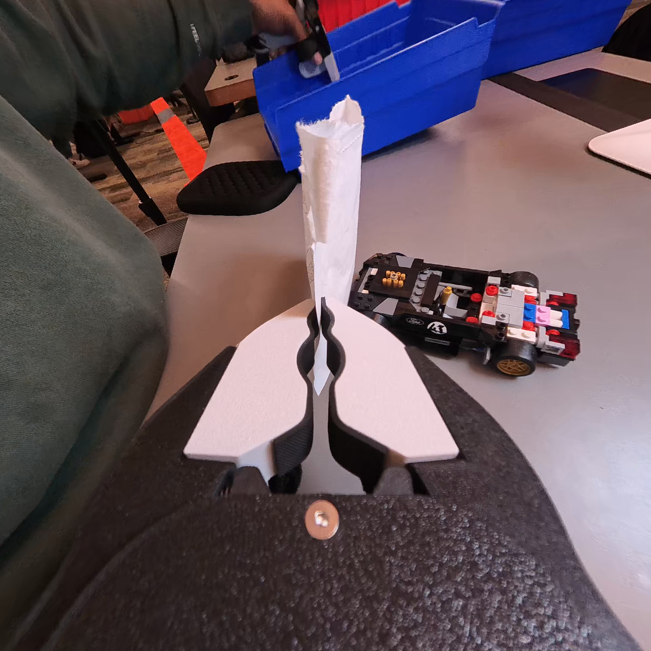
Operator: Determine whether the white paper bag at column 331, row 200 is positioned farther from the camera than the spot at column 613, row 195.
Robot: no
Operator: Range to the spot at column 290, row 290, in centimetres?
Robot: 28.3 centimetres
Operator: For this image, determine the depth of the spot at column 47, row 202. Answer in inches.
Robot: 8.4 inches
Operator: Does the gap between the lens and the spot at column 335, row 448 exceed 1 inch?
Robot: yes
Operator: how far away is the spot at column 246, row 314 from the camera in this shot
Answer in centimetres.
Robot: 27.3 centimetres
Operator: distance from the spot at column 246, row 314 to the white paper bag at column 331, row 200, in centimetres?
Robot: 18.7 centimetres
